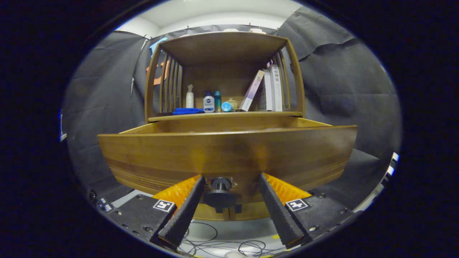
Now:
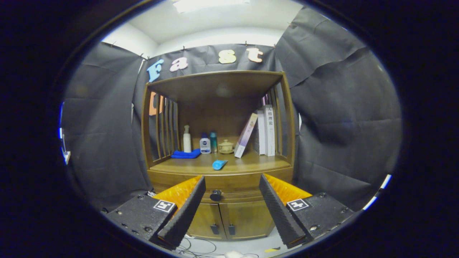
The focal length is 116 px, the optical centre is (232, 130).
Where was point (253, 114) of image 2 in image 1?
[259, 71]
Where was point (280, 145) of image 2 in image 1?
[288, 101]
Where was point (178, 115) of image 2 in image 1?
[182, 77]
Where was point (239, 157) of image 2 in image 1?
[245, 111]
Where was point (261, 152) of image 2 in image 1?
[268, 107]
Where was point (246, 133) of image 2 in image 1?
[253, 87]
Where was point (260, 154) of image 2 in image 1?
[267, 110]
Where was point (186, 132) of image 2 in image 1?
[189, 91]
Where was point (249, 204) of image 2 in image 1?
hidden
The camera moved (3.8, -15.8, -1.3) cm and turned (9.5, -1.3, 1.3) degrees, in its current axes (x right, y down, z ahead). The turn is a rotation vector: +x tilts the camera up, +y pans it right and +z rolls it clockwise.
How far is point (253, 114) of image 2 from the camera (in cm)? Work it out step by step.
Match in image 1: (259, 71)
Lens distortion: too large to triangulate
Depth ≈ 52.4 cm
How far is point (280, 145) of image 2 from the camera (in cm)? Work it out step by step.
Match in image 1: (288, 101)
Lens distortion: too large to triangulate
Depth ≈ 45.1 cm
